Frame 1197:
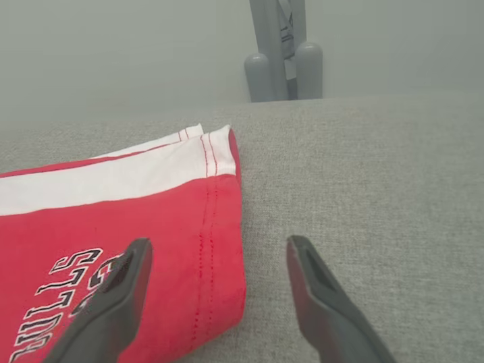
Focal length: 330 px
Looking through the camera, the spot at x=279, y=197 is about 17.3 cm away.
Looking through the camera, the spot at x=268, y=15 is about 48.8 cm away.
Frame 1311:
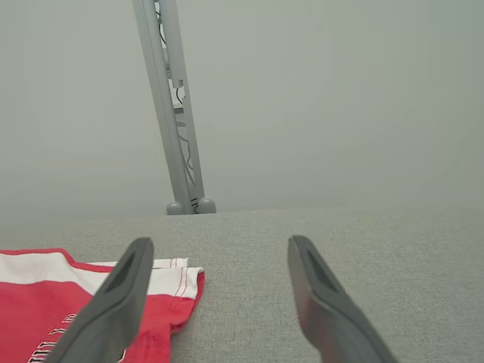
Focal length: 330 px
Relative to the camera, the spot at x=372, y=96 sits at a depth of 67.7 cm.
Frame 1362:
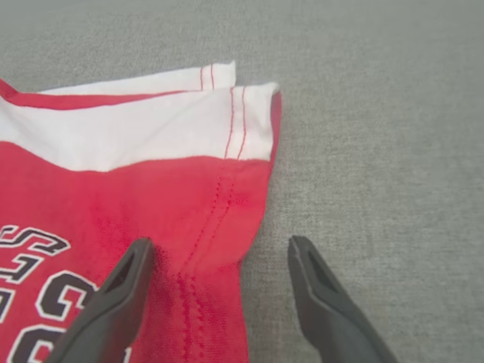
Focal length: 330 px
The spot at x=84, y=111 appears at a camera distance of 15.5 cm.
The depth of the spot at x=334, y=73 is 16.1 cm.
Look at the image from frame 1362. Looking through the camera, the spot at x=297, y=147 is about 13.9 cm away.
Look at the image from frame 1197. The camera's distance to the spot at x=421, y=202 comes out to 15.5 cm.
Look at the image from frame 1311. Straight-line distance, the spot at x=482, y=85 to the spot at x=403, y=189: 23.6 cm.
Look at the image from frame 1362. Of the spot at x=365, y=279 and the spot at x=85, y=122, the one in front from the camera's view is the spot at x=365, y=279.
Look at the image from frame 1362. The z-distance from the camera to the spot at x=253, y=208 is 11.6 cm.
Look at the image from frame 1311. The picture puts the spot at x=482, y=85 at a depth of 66.3 cm.
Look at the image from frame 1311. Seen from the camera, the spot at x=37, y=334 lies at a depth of 21.3 cm.
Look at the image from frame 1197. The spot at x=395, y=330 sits 11.9 cm from the camera.
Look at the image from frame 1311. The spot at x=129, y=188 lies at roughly 75.5 cm from the camera.
